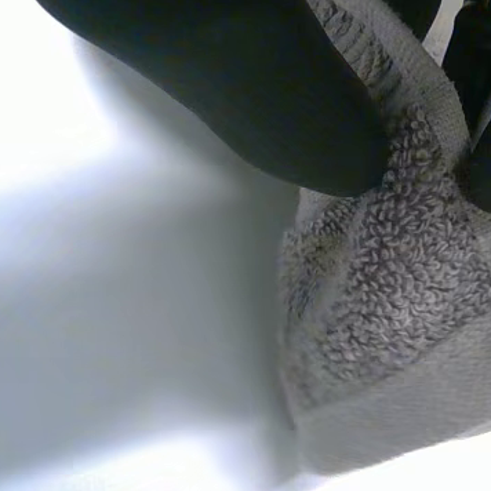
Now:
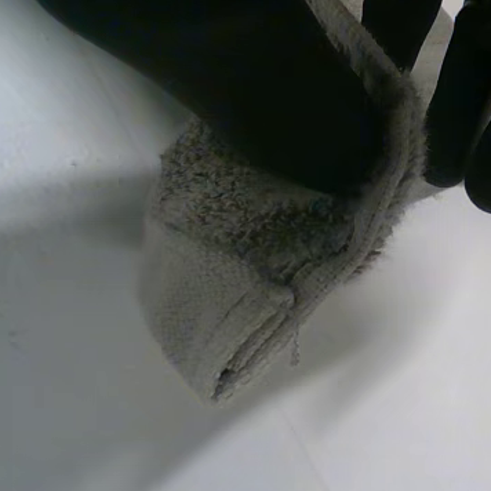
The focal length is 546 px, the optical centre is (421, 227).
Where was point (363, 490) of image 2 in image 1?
out of view
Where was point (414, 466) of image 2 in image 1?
out of view
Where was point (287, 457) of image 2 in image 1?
out of view
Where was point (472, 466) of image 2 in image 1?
out of view
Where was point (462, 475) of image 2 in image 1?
out of view
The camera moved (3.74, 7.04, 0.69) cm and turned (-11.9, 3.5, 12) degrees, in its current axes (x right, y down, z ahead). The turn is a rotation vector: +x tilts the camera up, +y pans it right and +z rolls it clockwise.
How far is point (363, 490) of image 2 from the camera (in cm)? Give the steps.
In image 1: out of view, so can't triangulate
Depth ≈ 16.9 cm
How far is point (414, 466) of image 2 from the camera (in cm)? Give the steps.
In image 1: out of view, so can't triangulate
Depth ≈ 19.0 cm
